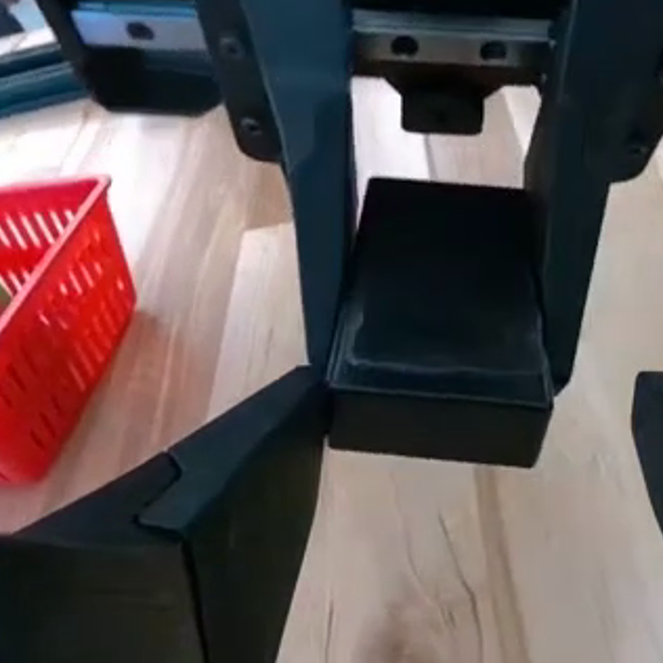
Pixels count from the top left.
> What width must the gripper clear to close on the dark block at x=439, y=364, in mm?
around 33 mm
